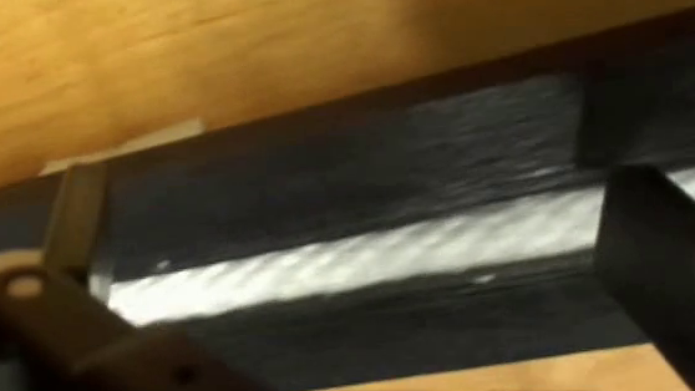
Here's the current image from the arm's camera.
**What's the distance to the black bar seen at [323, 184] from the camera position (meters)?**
0.197m

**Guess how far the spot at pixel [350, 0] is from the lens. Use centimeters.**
23.3cm

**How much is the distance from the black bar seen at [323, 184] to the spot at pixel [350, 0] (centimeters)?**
6.0cm

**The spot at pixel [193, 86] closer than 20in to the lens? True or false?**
True

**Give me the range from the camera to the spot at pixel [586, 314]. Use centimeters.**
20.8cm

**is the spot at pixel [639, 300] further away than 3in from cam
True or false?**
True

